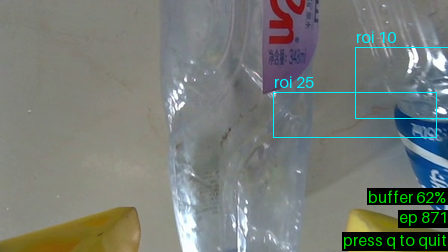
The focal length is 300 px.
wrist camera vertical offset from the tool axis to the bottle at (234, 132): Up: 2.6 cm.
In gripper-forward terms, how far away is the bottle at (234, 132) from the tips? 1.3 cm.
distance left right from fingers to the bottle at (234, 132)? Left: 0.3 cm.
